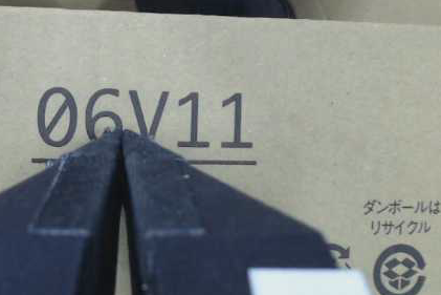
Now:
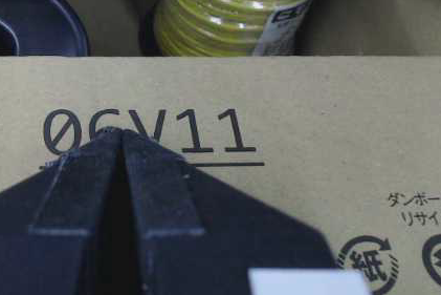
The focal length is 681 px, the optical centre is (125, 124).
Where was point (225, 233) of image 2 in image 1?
on the gripper
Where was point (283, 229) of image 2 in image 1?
on the gripper
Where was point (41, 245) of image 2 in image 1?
on the gripper
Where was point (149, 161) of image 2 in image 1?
on the gripper
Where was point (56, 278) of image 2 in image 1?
on the gripper
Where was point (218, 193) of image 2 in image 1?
on the gripper
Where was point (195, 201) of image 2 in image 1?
on the gripper
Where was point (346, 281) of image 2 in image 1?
on the gripper
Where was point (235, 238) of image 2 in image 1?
on the gripper
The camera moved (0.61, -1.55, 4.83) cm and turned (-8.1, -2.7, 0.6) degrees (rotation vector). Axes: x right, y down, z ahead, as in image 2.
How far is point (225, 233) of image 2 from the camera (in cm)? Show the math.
Match in image 1: it moves with the camera, so can't triangulate
Estimated depth ≈ 9.7 cm
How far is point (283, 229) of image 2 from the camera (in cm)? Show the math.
Match in image 1: it moves with the camera, so can't triangulate
Estimated depth ≈ 9.8 cm
